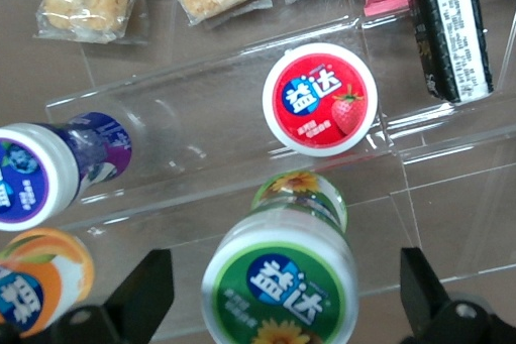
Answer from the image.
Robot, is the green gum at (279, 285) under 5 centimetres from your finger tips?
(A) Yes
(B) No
(A)

